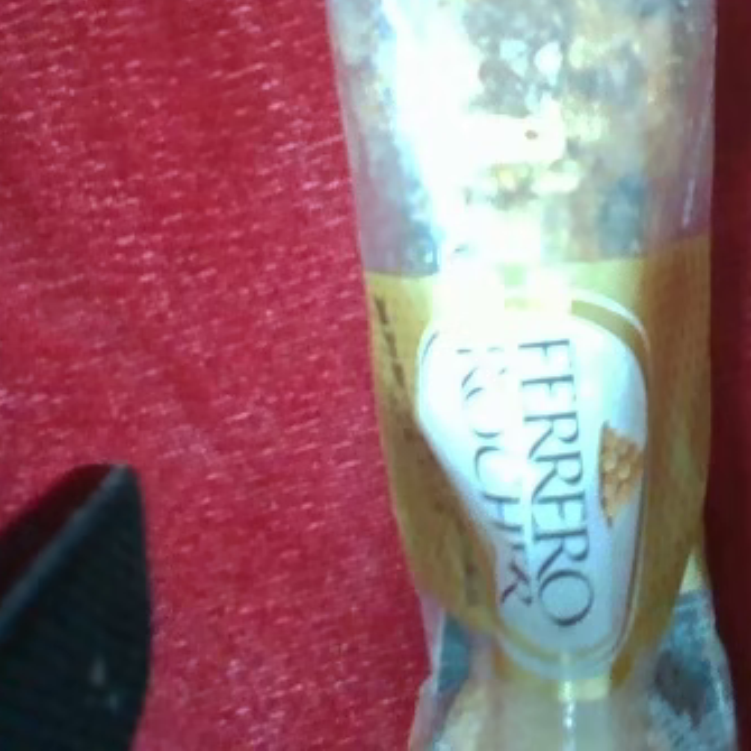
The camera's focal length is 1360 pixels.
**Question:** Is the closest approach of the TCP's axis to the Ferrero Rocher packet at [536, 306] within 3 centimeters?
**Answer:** yep

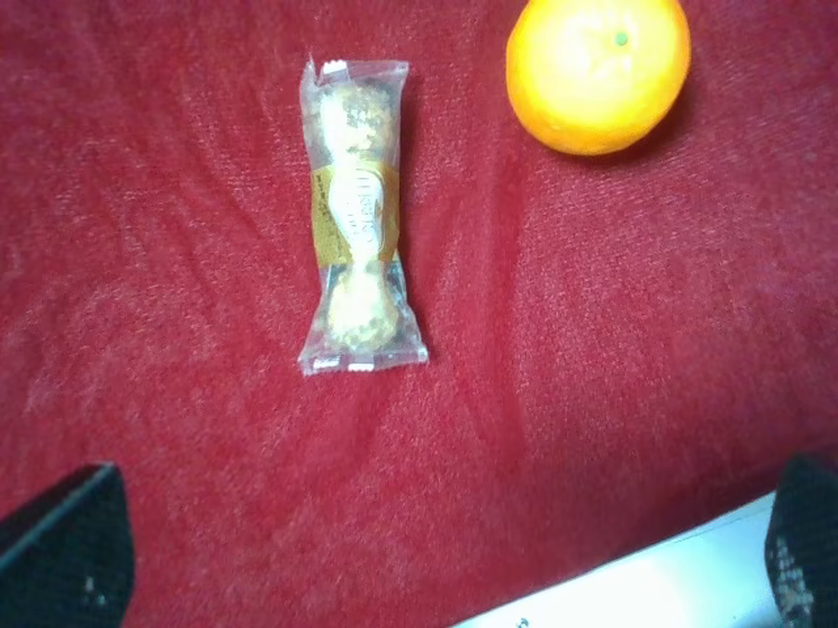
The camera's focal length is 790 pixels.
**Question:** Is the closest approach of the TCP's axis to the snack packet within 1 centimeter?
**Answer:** nope

